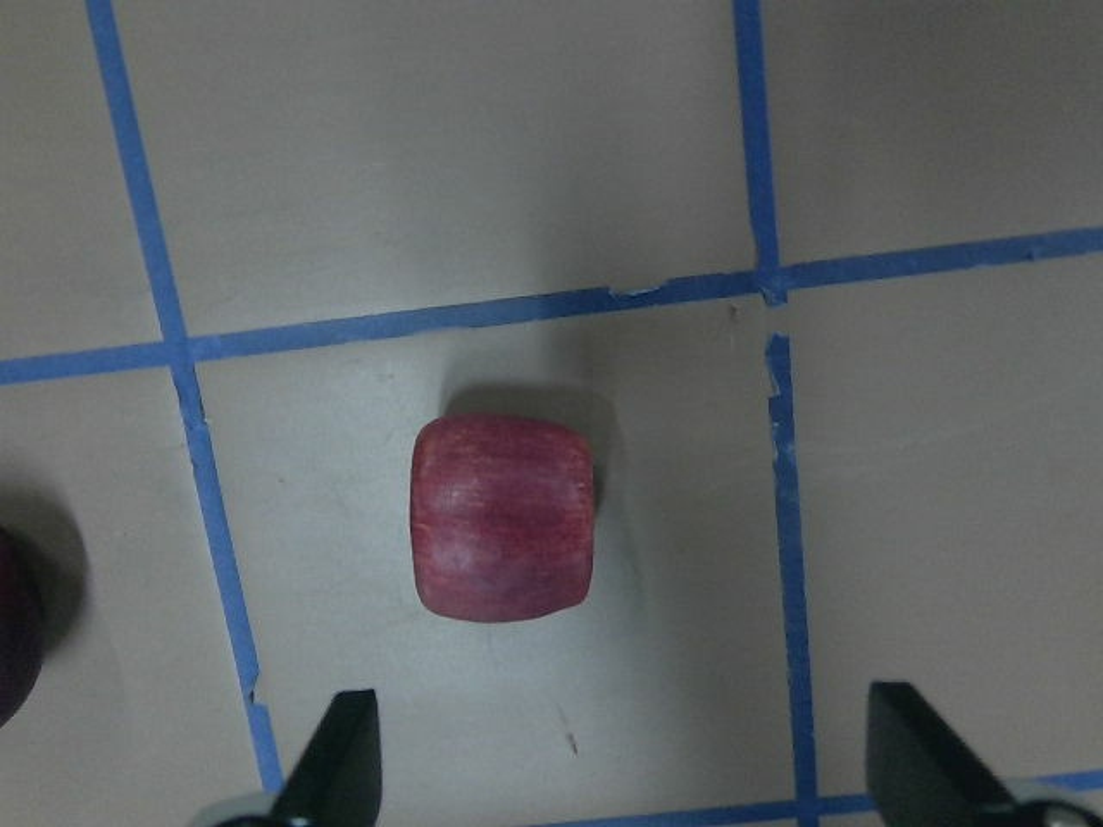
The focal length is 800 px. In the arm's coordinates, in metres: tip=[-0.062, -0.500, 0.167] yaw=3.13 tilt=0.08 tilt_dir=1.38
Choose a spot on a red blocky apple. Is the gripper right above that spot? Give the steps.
Red blocky apple: pixel (500, 483)
Spot straight below the gripper: (598, 517)
Gap right in the picture ≈ -0.033 m
Gap up in the picture ≈ 0.014 m
Picture right, in the arm's axes = (cos(yaw), sin(yaw)) = (cos(3.13), sin(3.13)) = (-1.000, 0.012)
Picture up, in the arm's axes = (-sin(yaw), cos(yaw)) = (-0.012, -1.000)
Move = gap right * picture right + gap up * picture up = -0.033 * (-1.000, 0.012) + 0.014 * (-0.012, -1.000) = (0.033, -0.014) m
Goal = tip + move = (-0.062, -0.500) + (0.033, -0.014) = (-0.029, -0.514) m
Distance to move = sqrt(0.033^2 + (-0.014)^2) = 0.036 m
Lined up (within 0.02 m)? 0.036 >= 0.02, so no
